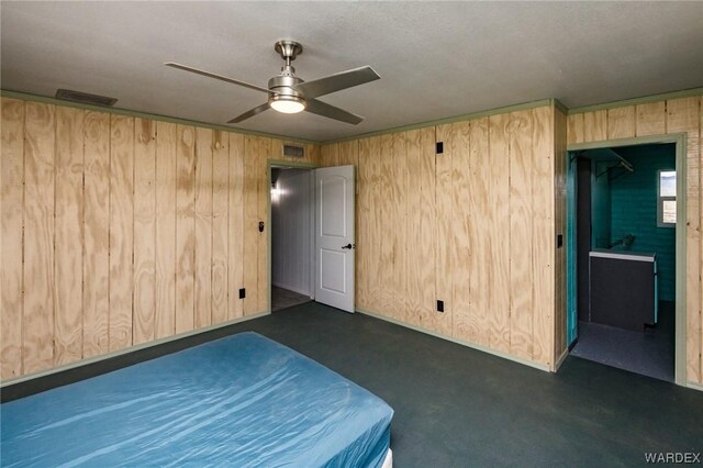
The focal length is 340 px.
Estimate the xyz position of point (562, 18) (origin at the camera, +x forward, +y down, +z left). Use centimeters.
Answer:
(179, -113, -111)

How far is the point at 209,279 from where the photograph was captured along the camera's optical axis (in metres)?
4.16

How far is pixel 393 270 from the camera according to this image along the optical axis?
175 inches

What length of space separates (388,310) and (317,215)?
1832mm

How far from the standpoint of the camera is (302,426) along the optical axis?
5.40 feet

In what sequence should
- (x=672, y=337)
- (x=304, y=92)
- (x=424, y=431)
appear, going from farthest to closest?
(x=672, y=337) > (x=424, y=431) > (x=304, y=92)

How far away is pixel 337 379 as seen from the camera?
210 cm

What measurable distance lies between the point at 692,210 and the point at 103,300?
5355mm

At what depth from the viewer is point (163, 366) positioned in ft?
7.43

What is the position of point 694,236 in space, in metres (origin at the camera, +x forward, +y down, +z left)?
(2.82, 0.02, -2.83)

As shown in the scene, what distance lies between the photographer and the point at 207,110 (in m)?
3.49

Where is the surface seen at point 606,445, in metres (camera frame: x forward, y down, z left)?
(2.15, 1.33, -1.61)

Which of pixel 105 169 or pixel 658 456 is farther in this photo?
pixel 105 169

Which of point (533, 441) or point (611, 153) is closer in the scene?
point (533, 441)

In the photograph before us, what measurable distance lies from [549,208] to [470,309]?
1309 millimetres

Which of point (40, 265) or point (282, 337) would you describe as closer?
point (40, 265)

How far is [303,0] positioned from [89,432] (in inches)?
89.7

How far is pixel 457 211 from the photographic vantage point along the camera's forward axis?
3.79 m

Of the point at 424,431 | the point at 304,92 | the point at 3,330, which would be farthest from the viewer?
the point at 3,330

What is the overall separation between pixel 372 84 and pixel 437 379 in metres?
2.56

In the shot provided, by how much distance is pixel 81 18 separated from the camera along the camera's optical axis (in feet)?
5.91

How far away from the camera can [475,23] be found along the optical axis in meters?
1.84

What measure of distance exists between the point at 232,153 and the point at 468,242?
120 inches
